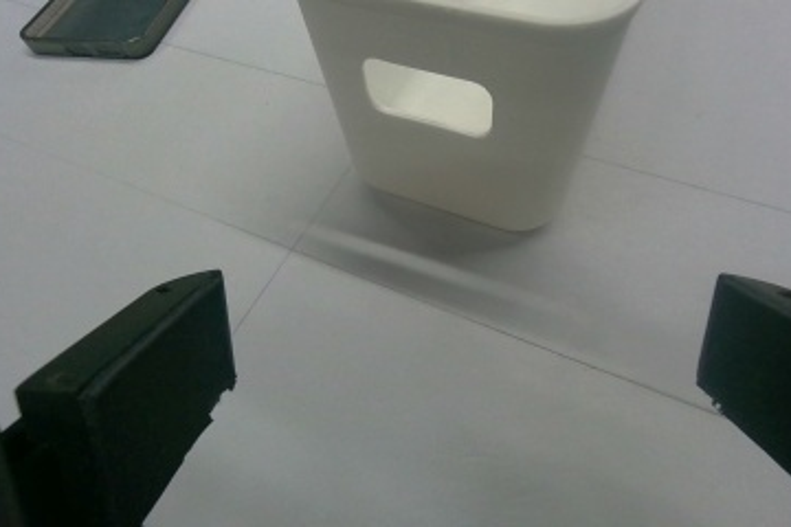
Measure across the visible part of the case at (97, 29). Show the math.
Real span ~ 8.5 cm
Opposite edges: (23, 29), (168, 29)
Span in the image = 168 - 23 = 145 px
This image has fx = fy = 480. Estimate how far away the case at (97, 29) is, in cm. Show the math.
Depth = focal length * real span / span in the image = 480 * 8.5 / 145 = 28.1 cm
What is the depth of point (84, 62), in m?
0.272
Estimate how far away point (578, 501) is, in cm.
14.2
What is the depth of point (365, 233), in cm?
19.7
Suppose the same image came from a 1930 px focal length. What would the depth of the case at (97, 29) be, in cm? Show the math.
Depth = focal length * real span / span in the image = 1930 * 8.5 / 145 = 113.1 cm
